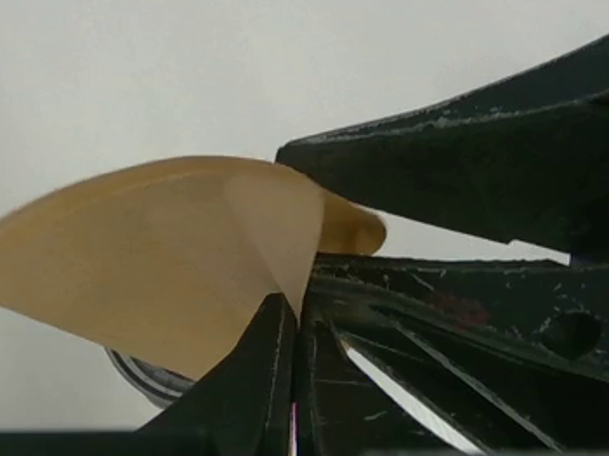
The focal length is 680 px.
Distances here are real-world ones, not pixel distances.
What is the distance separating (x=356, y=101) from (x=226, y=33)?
142mm

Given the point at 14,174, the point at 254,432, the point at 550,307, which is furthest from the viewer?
the point at 14,174

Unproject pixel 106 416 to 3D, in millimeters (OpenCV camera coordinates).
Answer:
(-151, 144, 510)

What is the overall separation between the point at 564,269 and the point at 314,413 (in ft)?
0.166

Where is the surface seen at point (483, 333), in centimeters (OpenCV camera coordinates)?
(3.0, 1.8, 11.3)

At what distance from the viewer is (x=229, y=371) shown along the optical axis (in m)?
0.100

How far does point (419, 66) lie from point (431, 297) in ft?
1.902

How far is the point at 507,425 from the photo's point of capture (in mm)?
142

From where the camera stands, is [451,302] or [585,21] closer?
[451,302]

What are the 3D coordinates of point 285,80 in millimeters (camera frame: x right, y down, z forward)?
(-18, -139, 642)

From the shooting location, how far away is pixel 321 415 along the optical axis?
0.084 meters

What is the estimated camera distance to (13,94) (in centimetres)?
60.0

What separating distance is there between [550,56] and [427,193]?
0.603 m

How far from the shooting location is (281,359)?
10.6 cm

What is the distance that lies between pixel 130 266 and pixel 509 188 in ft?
0.267

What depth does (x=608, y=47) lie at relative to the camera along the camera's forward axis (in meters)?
0.125

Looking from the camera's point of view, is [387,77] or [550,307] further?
[387,77]

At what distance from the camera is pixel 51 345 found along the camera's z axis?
1.719 feet

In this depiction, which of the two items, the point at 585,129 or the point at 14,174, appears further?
the point at 14,174

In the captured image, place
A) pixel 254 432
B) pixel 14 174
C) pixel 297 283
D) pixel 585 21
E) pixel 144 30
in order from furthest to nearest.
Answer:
pixel 585 21 > pixel 144 30 > pixel 14 174 > pixel 297 283 > pixel 254 432

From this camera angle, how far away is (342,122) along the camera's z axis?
0.633 m

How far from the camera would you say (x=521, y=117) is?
0.420ft

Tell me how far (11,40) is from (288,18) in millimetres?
263
